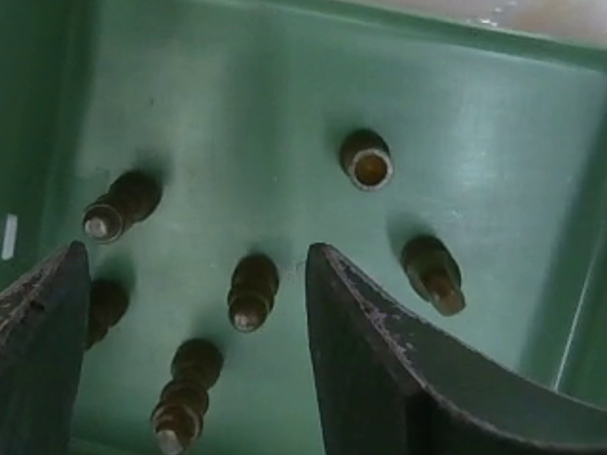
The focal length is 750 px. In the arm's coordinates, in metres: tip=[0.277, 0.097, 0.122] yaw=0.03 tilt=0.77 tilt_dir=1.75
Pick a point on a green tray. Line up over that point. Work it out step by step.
Green tray: pixel (571, 169)
Spot straight below the gripper: (247, 180)
Error right in the image ≈ 0.107 m
Error up in the image ≈ 0.007 m
Image right, in the arm's axes = (cos(yaw), sin(yaw)) = (cos(0.03), sin(0.03)) = (1.000, 0.030)
Image up, in the arm's axes = (-sin(yaw), cos(yaw)) = (-0.030, 1.000)
Move = error right × image right + error up × image up = 0.107 × (1.000, 0.030) + 0.007 × (-0.030, 1.000) = (0.107, 0.010) m
New position = tip + move = (0.277, 0.097) + (0.107, 0.010) = (0.384, 0.107) m
Length of the move = √(0.107² + 0.010²) = 0.107 m
Already lined up (within 0.02 m)? 0.107 ≥ 0.02, so no
